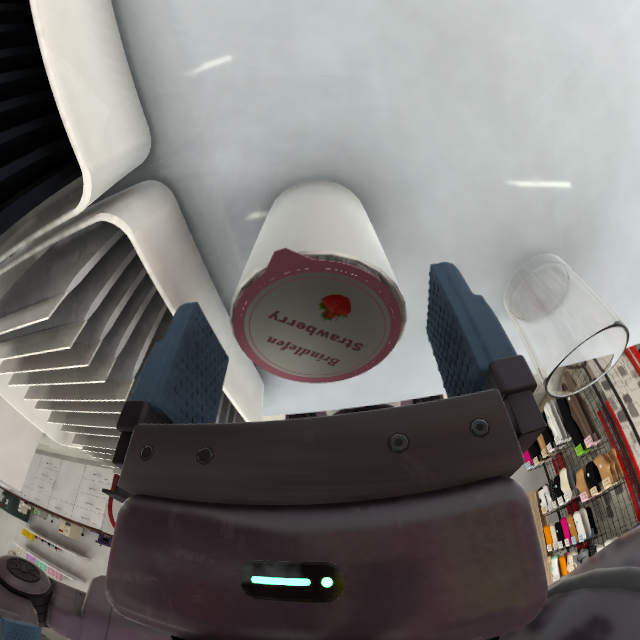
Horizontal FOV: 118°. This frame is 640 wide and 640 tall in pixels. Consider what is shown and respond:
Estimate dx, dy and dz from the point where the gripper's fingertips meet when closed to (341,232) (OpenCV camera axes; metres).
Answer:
(0.010, -0.033, -0.013)

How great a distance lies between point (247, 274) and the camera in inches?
4.46

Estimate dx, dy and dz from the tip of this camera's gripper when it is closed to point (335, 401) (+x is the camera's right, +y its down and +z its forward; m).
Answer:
(0.019, 0.092, 0.207)

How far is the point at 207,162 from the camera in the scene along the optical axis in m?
0.17

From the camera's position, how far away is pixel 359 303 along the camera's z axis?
0.12 metres

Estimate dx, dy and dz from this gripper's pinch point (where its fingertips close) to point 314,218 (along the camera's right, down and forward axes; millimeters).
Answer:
(-1, -41, -5)

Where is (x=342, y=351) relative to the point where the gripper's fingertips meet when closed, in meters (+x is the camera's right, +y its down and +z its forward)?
(0.011, 0.015, 0.002)

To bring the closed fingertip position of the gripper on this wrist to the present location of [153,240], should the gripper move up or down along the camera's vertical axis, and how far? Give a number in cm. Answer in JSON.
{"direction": "up", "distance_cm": 4.1}

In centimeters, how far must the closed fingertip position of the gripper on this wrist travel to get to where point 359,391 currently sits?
21.4

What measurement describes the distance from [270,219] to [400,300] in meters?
0.08

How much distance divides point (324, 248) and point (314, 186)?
0.08 metres

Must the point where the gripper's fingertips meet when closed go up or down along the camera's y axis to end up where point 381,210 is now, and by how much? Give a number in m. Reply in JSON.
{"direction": "up", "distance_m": 0.069}

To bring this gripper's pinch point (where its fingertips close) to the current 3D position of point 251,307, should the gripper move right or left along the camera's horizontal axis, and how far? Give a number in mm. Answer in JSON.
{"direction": "left", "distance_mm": 25}

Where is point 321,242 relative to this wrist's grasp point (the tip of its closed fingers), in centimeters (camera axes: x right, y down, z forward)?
(0.2, -2.6, -2.3)

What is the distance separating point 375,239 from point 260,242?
0.05m

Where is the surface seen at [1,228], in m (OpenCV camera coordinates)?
(-0.122, -0.035, 0.070)

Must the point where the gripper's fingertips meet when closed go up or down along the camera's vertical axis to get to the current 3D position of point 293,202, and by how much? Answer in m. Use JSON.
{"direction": "up", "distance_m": 0.058}

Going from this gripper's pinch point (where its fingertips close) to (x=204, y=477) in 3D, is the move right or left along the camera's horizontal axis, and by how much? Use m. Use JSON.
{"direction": "left", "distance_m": 0.024}

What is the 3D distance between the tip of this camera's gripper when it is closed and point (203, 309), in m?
0.10

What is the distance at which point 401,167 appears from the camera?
0.17 metres
